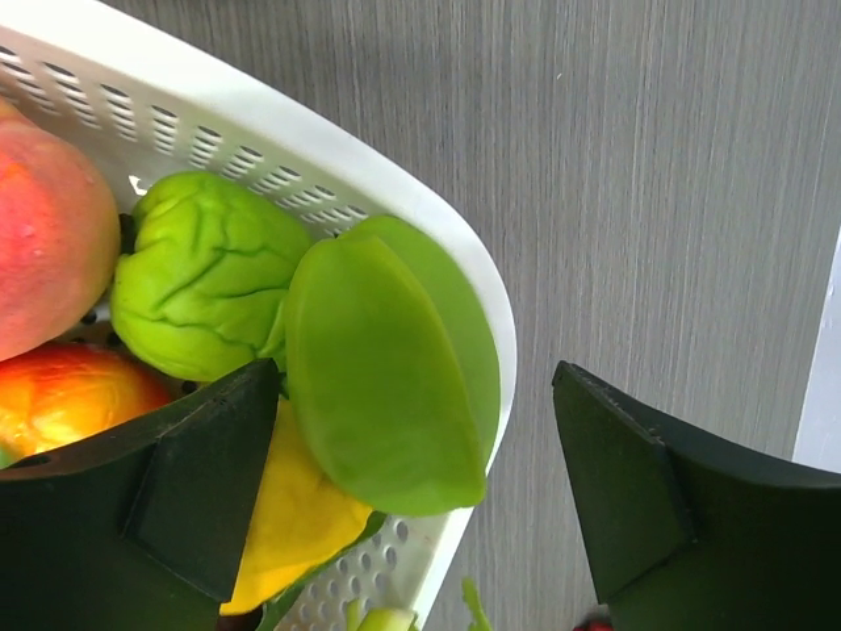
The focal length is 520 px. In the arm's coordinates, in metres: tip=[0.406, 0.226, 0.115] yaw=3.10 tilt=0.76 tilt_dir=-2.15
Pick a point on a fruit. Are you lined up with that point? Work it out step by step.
Fruit: pixel (59, 226)
Where the gripper would land, going straight down: (412, 377)
Offset right in the image ≈ -0.084 m
Offset up in the image ≈ 0.044 m
Image right, in the arm's axes = (cos(yaw), sin(yaw)) = (cos(3.10), sin(3.10)) = (-0.999, 0.042)
Image up, in the arm's axes = (-sin(yaw), cos(yaw)) = (-0.042, -0.999)
Move = offset right × image right + offset up × image up = -0.084 × (-0.999, 0.042) + 0.044 × (-0.042, -0.999) = (0.082, -0.047) m
Target = tip + move = (0.406, 0.226) + (0.082, -0.047) = (0.488, 0.179) m
Distance to move = √(0.082² + (-0.047)²) = 0.095 m
Lined up (within 0.02 m)? 0.095 ≥ 0.02, so no
